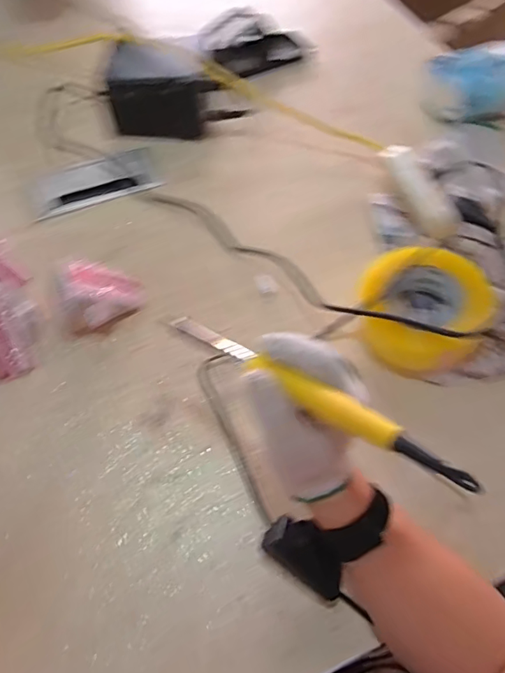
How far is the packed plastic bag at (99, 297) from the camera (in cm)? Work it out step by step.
Opposite edges: (57, 297), (143, 297)
Actual span across the line of sight ~ 9.1 cm
Apparent span = 143 - 57 = 86 px
Focal length ~ 490 px
Depth = focal length * actual span / apparent span = 490 * 9.1 / 86 = 51.8 cm
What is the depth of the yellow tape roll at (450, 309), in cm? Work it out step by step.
Opposite edges: (358, 298), (498, 298)
Actual span across the line of sight ~ 14.8 cm
Apparent span = 498 - 358 = 140 px
Depth = focal length * actual span / apparent span = 490 * 14.8 / 140 = 51.8 cm
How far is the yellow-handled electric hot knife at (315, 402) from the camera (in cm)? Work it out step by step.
Opposite edges: (173, 320), (479, 484)
Actual span across the line of sight ~ 22.8 cm
Apparent span = sqrt((479 - 173)**2 + (484 - 320)**2) = 347 px
Depth = focal length * actual span / apparent span = 490 * 22.8 / 347 = 32.2 cm
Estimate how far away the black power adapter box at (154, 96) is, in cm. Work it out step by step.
Opposite edges: (104, 85), (200, 85)
Actual span across the line of sight ~ 13.1 cm
Apparent span = 200 - 104 = 96 px
Depth = focal length * actual span / apparent span = 490 * 13.1 / 96 = 66.9 cm
